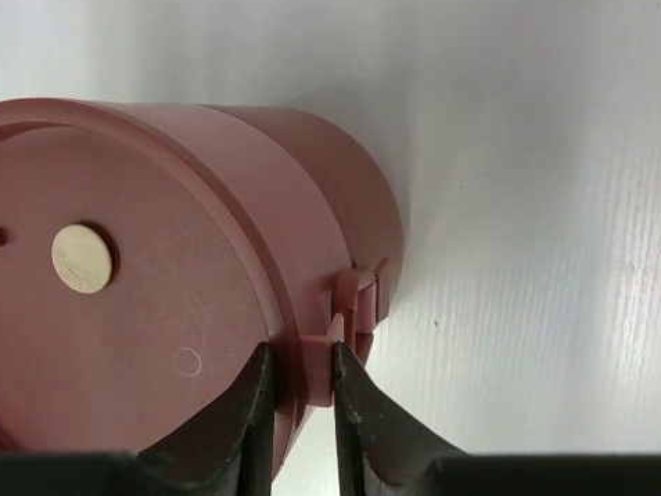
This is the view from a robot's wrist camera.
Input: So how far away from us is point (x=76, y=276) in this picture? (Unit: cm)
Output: The image puts point (x=76, y=276) at a depth of 16.5 cm.
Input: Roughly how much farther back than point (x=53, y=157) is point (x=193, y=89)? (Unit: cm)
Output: Along the optical axis, point (x=193, y=89) is offset behind point (x=53, y=157) by 16.2 cm.
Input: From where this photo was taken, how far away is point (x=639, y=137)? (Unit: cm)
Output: The range from the camera to point (x=639, y=137) is 24.2 cm.
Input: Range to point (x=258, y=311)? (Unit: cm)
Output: Point (x=258, y=311) sits 14.8 cm from the camera.
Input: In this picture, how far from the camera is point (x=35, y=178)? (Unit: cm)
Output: Relative to the camera, point (x=35, y=178) sits at a depth of 16.3 cm.
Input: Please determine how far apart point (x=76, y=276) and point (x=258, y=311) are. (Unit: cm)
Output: From point (x=76, y=276) to point (x=258, y=311) it is 6.2 cm.
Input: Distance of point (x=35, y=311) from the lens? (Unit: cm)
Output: Looking through the camera, point (x=35, y=311) is about 17.6 cm away.
